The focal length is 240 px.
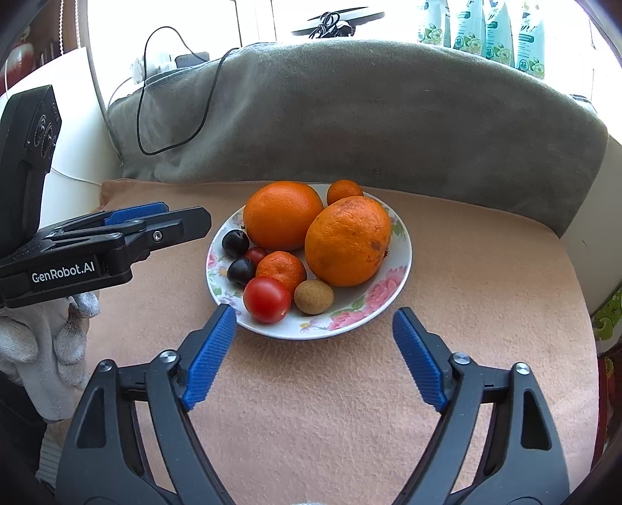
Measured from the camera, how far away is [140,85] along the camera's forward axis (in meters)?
0.281

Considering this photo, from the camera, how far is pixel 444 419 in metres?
0.045

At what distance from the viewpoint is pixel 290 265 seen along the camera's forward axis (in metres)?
0.181

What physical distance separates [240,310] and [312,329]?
0.056m

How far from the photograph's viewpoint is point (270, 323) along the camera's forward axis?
0.154m

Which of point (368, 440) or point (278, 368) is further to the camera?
point (278, 368)

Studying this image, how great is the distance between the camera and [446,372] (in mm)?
63

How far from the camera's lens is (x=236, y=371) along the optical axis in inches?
6.05

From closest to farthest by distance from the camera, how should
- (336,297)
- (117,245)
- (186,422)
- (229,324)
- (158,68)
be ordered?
(186,422)
(117,245)
(229,324)
(336,297)
(158,68)

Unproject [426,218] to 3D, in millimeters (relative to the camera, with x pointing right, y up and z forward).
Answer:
(124, 28, 239)

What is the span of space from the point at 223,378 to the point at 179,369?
10.6 centimetres

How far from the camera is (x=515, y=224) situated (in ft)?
0.712

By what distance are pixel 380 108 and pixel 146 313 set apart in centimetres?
31.2

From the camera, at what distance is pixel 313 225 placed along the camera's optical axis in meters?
0.170

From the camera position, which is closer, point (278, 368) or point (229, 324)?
point (229, 324)

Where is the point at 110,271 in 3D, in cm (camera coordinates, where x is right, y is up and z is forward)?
(-8.0, -1.1, 6.9)

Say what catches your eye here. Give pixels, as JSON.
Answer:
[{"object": "pale green pouches", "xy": [494, 35]}]

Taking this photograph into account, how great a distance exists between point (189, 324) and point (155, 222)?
11.9 cm
